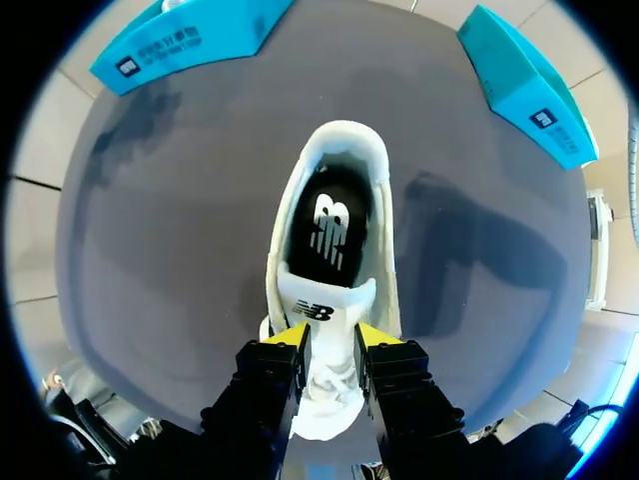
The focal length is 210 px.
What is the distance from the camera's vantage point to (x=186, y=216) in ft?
0.647

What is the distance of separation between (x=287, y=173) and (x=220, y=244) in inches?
4.09

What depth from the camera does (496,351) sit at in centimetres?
23.2

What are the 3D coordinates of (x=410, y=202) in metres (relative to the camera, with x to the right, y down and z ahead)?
(0.086, -0.049, 0.220)

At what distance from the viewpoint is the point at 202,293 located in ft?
0.649

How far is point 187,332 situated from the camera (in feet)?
0.637

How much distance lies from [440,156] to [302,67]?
0.737 feet

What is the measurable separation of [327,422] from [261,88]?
37.6 cm

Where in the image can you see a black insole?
[329, 235]

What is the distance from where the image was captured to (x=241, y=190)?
0.204 metres

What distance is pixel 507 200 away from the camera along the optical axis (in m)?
0.237

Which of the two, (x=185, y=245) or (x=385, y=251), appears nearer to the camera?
(x=385, y=251)

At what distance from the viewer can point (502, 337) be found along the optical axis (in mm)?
233

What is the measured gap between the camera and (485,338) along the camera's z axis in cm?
22.9

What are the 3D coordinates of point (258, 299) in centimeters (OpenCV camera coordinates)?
(-7.8, 5.5, 20.4)

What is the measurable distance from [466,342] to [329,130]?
0.975ft

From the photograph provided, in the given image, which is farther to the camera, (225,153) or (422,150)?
(422,150)

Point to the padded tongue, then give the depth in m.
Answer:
(325, 309), 0.107 m
